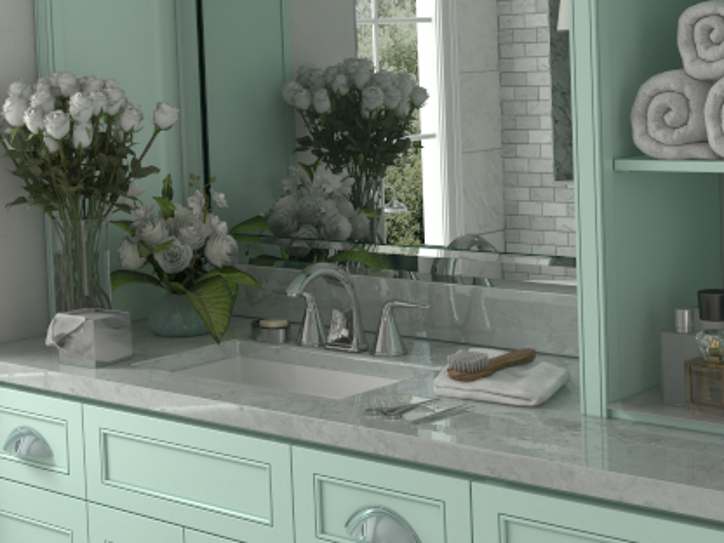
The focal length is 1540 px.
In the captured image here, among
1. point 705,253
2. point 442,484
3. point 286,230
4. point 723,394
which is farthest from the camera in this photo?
point 723,394

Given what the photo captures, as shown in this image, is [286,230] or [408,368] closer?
[408,368]

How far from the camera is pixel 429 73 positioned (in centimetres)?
347

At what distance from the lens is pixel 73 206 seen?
3448mm

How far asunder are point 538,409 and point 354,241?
3.07 feet

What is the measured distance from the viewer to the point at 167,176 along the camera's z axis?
12.0 ft

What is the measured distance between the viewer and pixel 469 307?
11.4 feet

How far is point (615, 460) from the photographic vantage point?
99.2 inches

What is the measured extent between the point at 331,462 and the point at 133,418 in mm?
537

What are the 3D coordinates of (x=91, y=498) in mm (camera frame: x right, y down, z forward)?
(-578, 484, 3296)

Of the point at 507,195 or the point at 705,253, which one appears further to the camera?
the point at 507,195

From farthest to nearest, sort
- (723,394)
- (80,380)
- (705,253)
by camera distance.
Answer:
(723,394), (80,380), (705,253)

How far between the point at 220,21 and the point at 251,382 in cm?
93

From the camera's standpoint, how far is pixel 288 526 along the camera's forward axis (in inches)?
115

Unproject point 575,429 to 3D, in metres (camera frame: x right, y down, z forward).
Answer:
(0.36, 0.27, 2.73)

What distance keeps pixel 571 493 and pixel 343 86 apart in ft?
4.53

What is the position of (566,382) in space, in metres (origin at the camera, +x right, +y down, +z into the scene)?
(0.39, 0.21, 3.03)

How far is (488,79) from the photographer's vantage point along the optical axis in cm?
338

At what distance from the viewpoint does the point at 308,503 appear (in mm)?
2887

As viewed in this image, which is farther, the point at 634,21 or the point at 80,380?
the point at 80,380

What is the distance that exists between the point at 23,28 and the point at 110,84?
33 centimetres

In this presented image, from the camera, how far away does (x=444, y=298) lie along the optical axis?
3.51 m

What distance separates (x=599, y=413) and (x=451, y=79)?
0.95 metres
